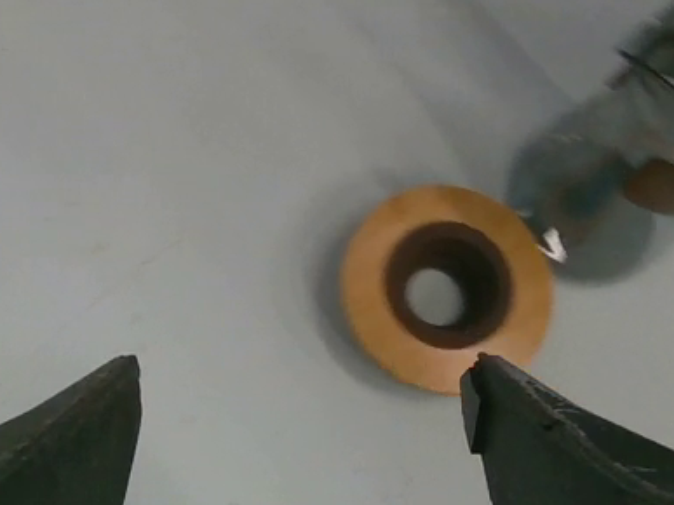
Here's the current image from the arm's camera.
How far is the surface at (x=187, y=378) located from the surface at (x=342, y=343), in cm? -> 7
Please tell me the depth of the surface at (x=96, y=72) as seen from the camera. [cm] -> 35
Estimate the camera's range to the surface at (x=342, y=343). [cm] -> 32
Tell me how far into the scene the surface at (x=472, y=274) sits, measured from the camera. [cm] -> 33
